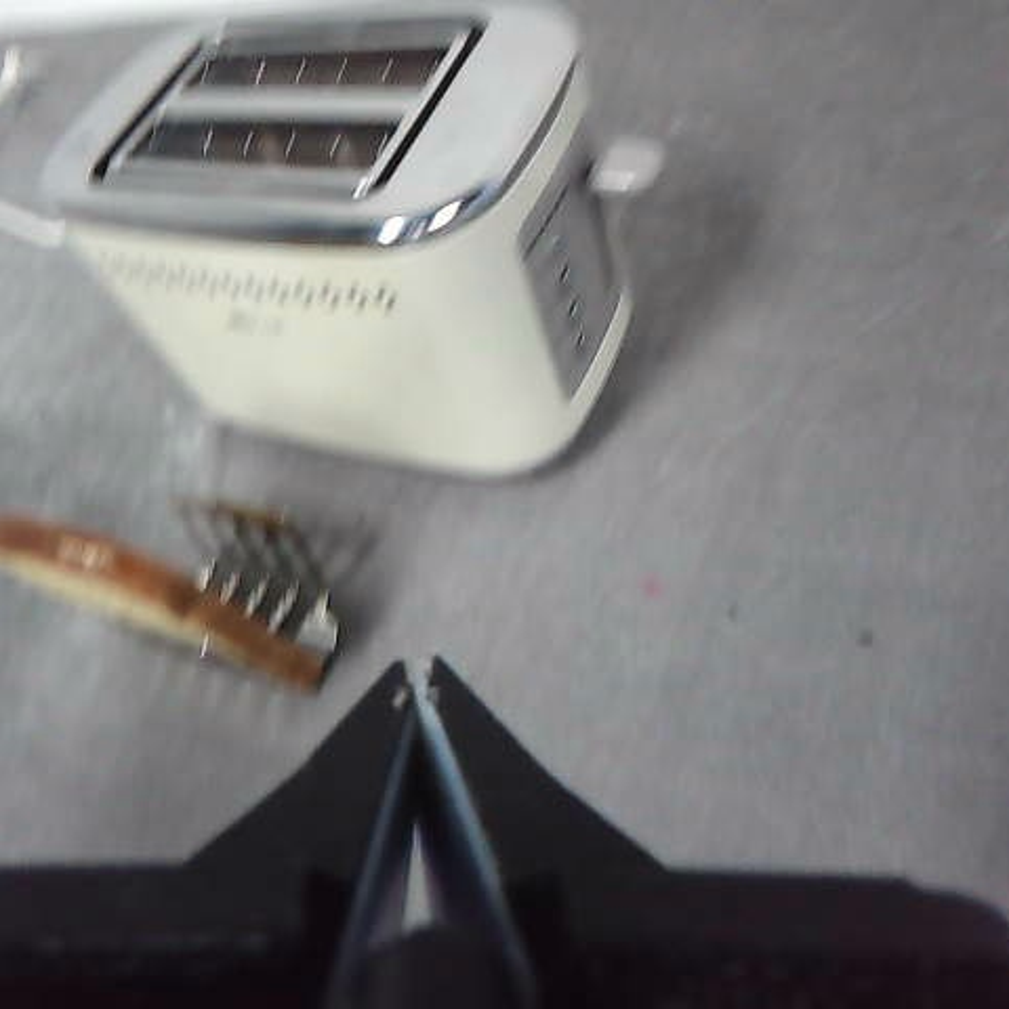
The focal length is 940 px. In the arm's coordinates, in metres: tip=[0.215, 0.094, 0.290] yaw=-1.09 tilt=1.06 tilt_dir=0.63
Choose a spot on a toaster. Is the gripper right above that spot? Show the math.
Toaster: at (347, 211)
Where the gripper would land: below the picture
Error right in the picture ≈ -0.055 m
Error up in the picture ≈ 0.263 m
Picture right, in the arm's axes = (cos(yaw), sin(yaw)) = (cos(-1.09), sin(-1.09)) = (0.462, -0.887)
Picture up, in the arm's axes = (-sin(yaw), cos(yaw)) = (0.887, 0.462)
Move = error right × picture right + error up × picture up = -0.055 × (0.462, -0.887) + 0.263 × (0.887, 0.462) = (0.208, 0.170) m
Target = tip + move = (0.215, 0.094) + (0.208, 0.170) = (0.423, 0.264) m
Distance to move = √(0.208² + 0.170²) = 0.269 m
Lined up (within 0.02 m)? 0.269 ≥ 0.02, so no
